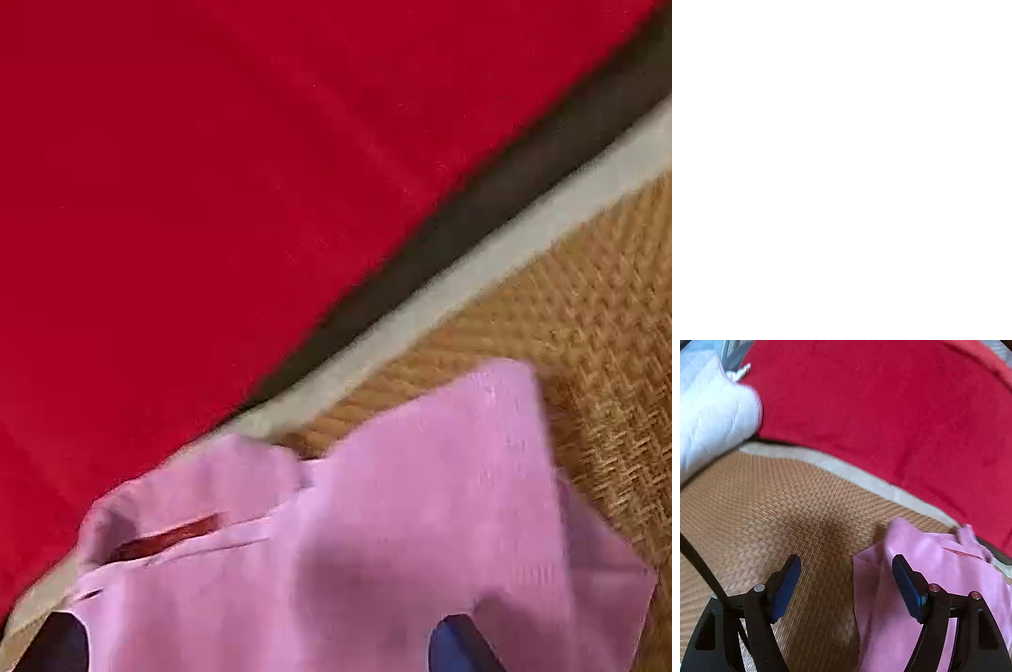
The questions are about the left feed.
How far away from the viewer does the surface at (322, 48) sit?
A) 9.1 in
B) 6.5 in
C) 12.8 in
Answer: C
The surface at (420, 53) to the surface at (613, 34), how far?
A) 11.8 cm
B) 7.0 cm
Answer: A
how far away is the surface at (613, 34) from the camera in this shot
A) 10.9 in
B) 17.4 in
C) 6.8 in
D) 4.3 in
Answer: A
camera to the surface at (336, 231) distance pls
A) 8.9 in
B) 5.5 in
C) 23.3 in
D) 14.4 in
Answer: D
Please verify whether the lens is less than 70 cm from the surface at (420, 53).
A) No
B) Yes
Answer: B
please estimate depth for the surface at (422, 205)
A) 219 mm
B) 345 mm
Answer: B
